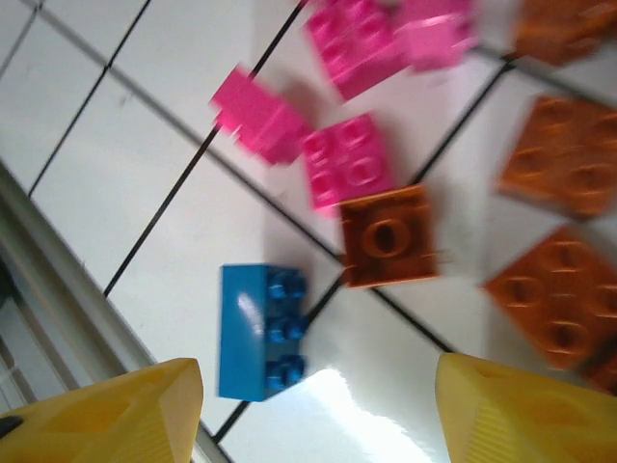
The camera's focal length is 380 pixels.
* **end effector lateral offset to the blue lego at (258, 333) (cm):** left 1.9
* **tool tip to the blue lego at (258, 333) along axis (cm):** 3.6
